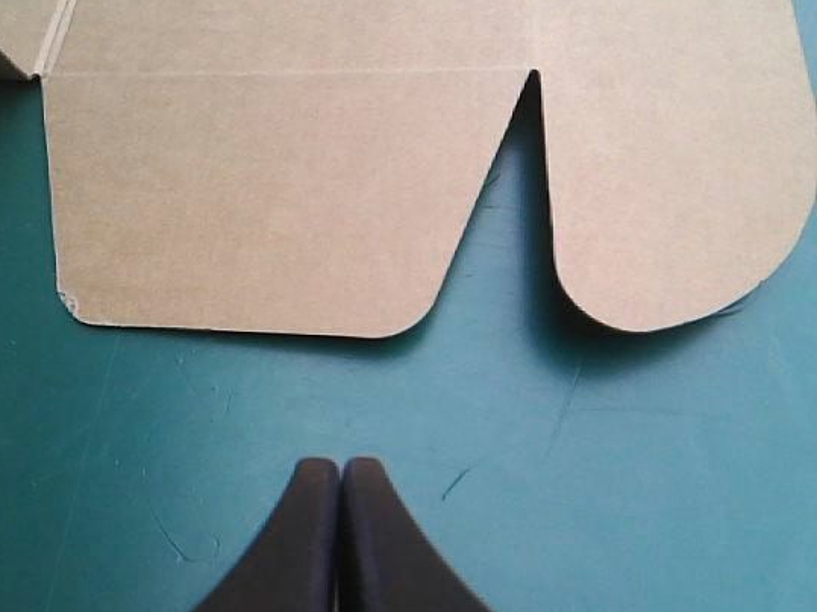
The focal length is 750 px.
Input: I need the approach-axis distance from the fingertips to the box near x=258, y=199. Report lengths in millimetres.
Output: About 152 millimetres along the axis.
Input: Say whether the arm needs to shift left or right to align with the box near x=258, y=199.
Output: Going by the photo, left.
